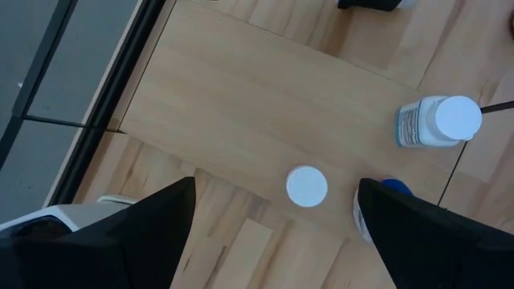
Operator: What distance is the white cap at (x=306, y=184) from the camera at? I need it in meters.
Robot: 0.243
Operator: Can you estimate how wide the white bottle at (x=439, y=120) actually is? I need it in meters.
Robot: 0.047
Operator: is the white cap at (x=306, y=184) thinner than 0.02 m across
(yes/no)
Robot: no
